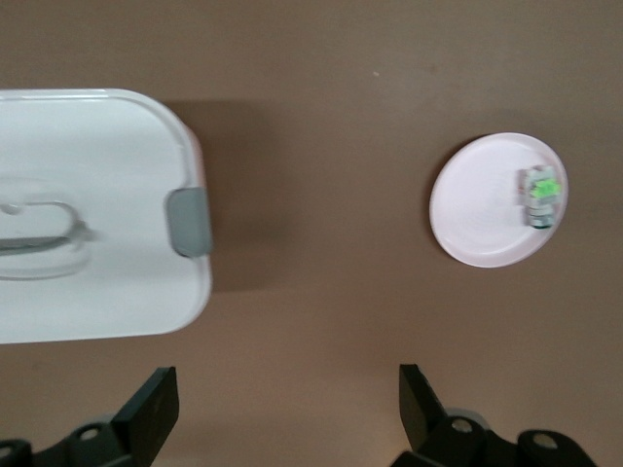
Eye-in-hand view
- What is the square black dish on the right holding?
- The dish on the right is round and pale pinkish-white, not square and black, and it holds a small grey object with a bright green patch.
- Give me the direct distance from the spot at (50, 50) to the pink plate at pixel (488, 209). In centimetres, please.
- Just about 58.3 centimetres.
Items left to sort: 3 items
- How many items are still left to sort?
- There are 3 items left to sort.
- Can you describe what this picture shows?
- A brown surface seen from above, with a white-lidded container on the left, a small pale round plate holding a little grey and green object on the right, and black gripper fingers at the bottom.
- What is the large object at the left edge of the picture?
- A container with a white lid
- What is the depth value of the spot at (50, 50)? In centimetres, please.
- That's 43.4 centimetres.
